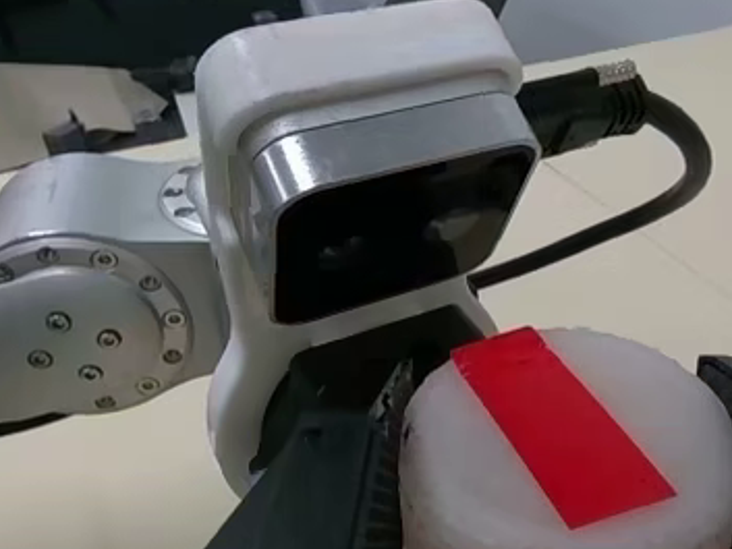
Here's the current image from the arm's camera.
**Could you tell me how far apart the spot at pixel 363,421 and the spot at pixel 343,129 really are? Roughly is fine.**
approximately 5 centimeters

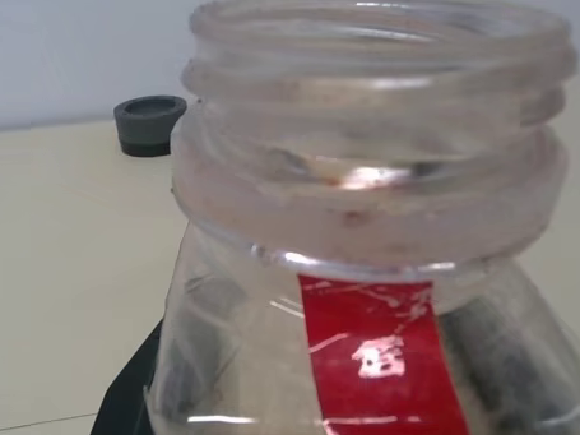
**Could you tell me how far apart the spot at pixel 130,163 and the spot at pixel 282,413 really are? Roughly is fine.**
approximately 37 centimeters

